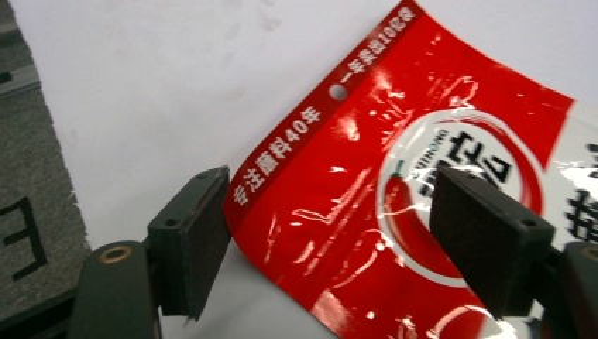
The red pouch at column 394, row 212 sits 4.8 inches from the camera.
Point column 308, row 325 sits 4.2 inches from the camera.
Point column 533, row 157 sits 5.3 inches from the camera.
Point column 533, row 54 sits 6.9 inches from the camera.
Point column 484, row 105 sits 5.8 inches from the camera.
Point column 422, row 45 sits 6.1 inches from the camera.
